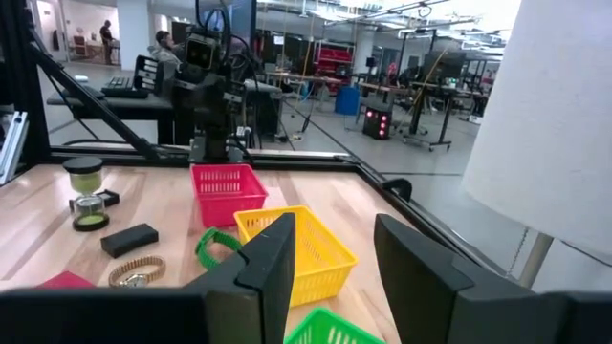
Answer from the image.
Sweeping your eyes across from the left edge, would the brown-strapped watch be seen before or after the midpoint? before
Would a small move of the gripper to the camera's right take it farther from the brown-strapped watch? yes
